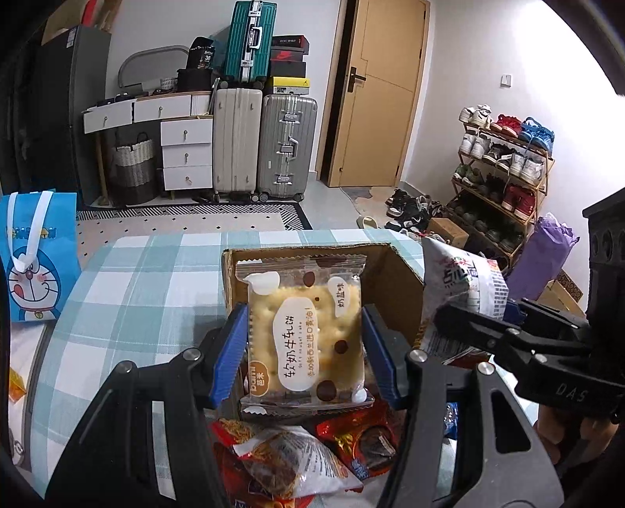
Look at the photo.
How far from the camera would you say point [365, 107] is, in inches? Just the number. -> 75.9
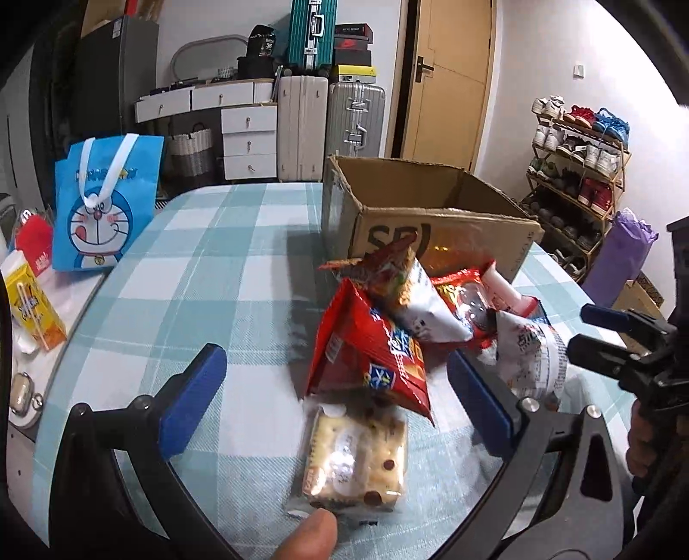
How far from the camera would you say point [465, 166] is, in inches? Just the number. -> 95.3
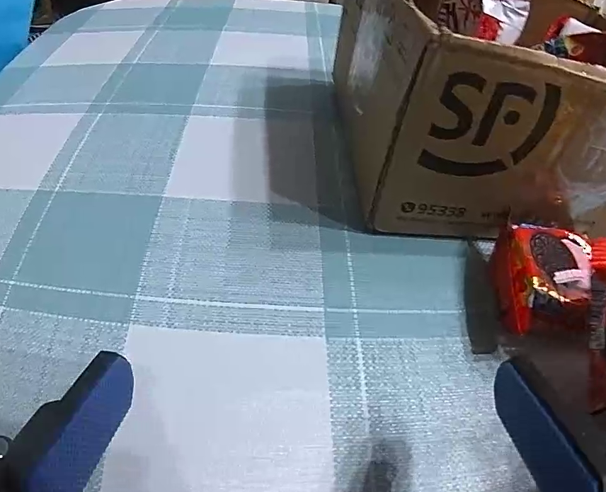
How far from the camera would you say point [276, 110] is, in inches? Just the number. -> 11.2
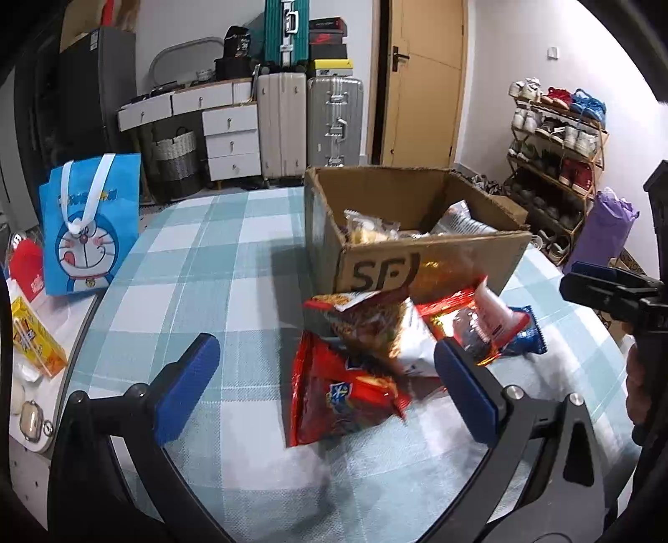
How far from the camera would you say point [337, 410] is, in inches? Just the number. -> 5.4
